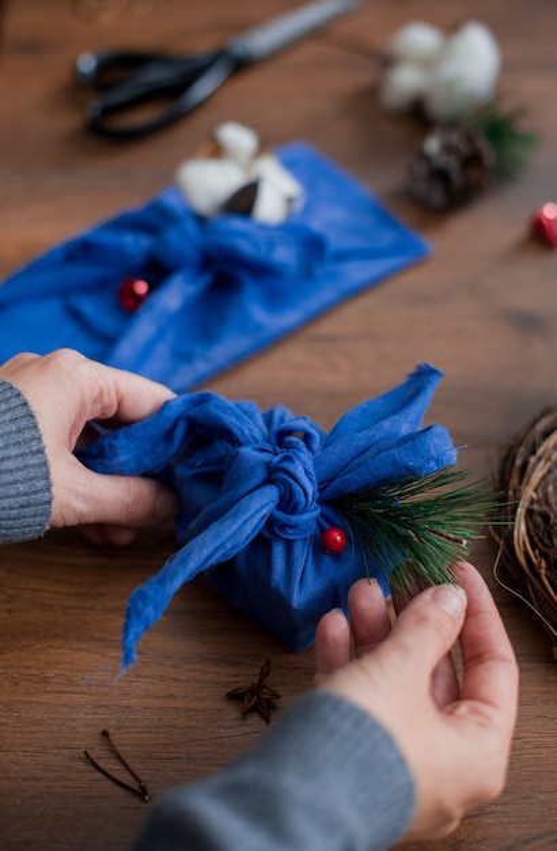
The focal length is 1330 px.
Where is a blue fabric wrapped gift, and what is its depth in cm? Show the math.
Pixel: (268, 498)
Edges: (132, 593), (444, 430)
Span in pixels = √((444 - 132)² + (593 - 430)²) = 352 px
Actual span ≈ 17.9 cm
Distance = focal length × actual span / span in pixels = 1330 × 17.9 / 352 = 67.6 cm
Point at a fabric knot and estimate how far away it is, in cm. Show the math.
Pixel: (294, 494)
Edges: (292, 539), (295, 439)
Span in pixels = √((295 - 292)² + (539 - 439)²) = 100 px
Actual span ≈ 4.9 cm
Distance = focal length × actual span / span in pixels = 1330 × 4.9 / 100 = 65.2 cm
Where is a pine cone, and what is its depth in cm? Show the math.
Pixel: (450, 167)
Edges: (417, 200), (482, 137)
Span in pixels = √((482 - 417)² + (200 - 137)²) = 91 px
Actual span ≈ 6.2 cm
Distance = focal length × actual span / span in pixels = 1330 × 6.2 / 91 = 90.6 cm
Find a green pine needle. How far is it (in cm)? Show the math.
Pixel: (416, 526)
Edges: (355, 544), (495, 502)
Span in pixels = √((495 - 355)² + (544 - 502)²) = 146 px
Actual span ≈ 7.2 cm
Distance = focal length × actual span / span in pixels = 1330 × 7.2 / 146 = 65.6 cm
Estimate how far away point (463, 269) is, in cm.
88.2
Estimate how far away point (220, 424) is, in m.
0.69
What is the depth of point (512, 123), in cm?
94.2
